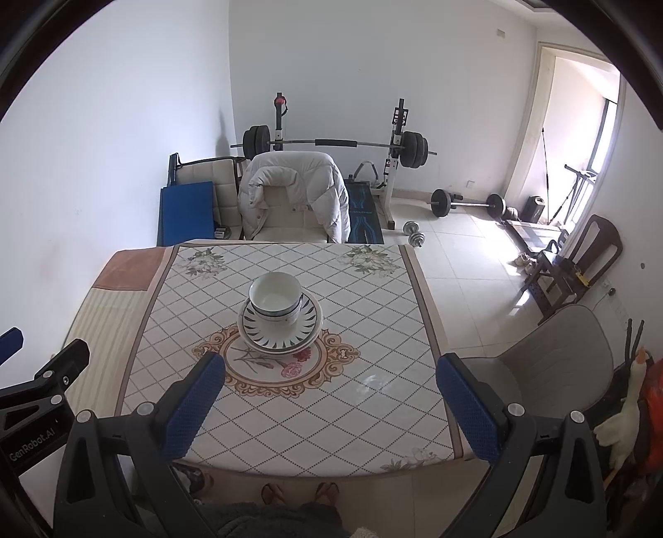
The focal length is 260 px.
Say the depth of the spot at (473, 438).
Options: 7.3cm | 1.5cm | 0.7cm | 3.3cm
7.3cm
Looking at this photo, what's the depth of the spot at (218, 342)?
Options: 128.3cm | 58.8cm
58.8cm
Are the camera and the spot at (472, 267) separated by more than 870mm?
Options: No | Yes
Yes
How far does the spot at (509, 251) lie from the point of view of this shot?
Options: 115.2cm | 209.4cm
209.4cm
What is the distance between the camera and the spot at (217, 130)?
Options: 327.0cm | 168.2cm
168.2cm
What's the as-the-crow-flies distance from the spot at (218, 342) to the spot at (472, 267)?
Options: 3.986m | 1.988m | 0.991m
1.988m
